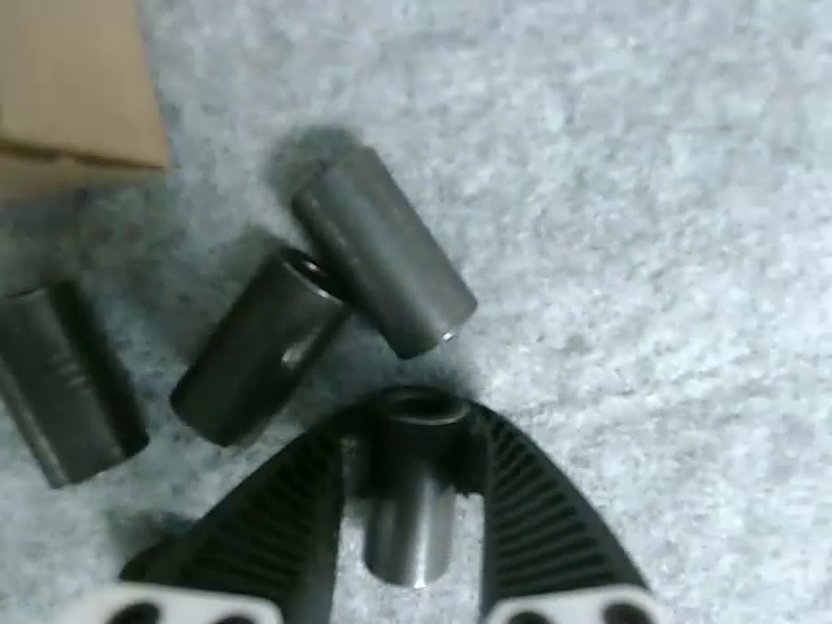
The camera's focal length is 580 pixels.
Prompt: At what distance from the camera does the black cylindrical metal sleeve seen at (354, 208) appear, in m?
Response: 0.087

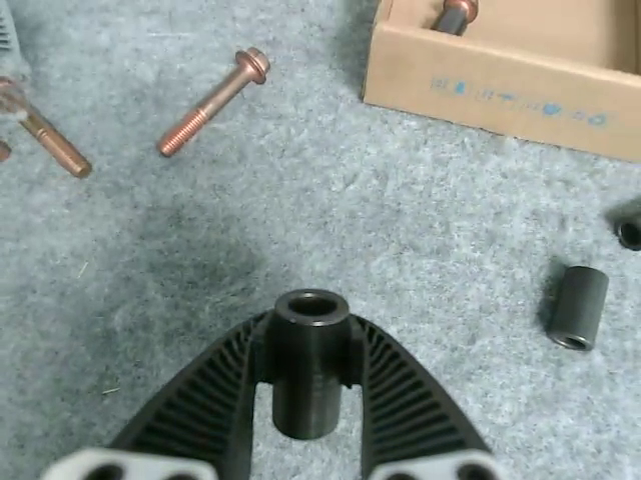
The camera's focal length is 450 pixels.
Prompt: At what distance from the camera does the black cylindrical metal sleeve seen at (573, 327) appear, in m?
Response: 0.188

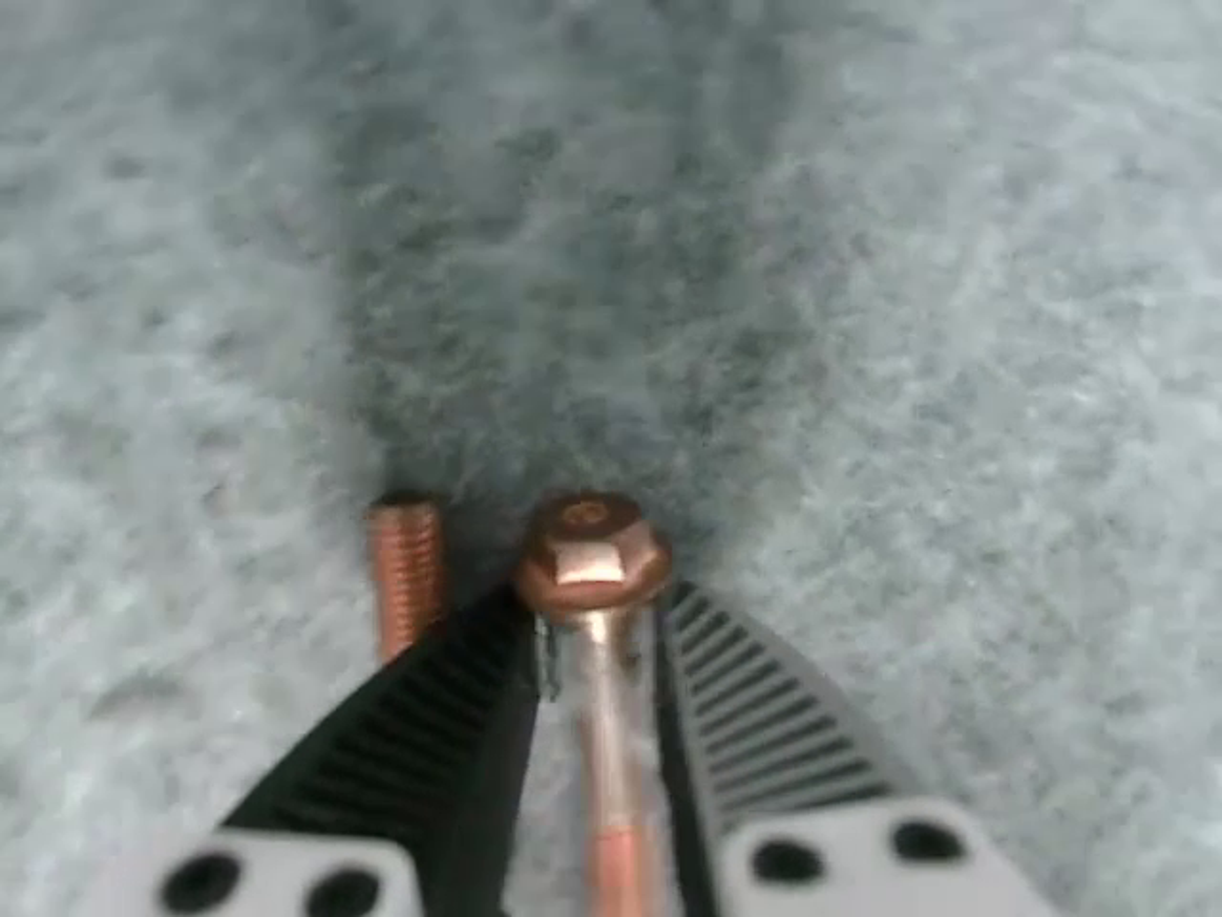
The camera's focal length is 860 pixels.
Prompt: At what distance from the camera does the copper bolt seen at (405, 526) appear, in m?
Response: 0.099

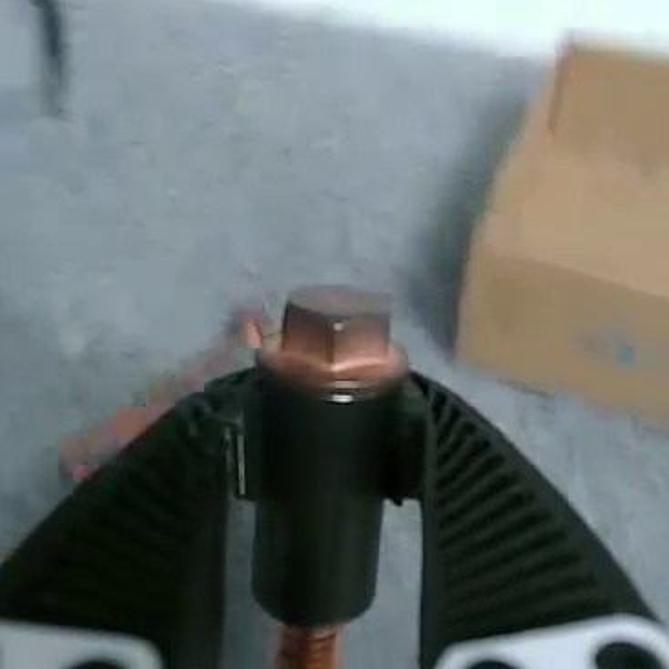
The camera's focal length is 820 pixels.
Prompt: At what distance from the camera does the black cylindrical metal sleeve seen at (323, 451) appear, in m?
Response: 0.109

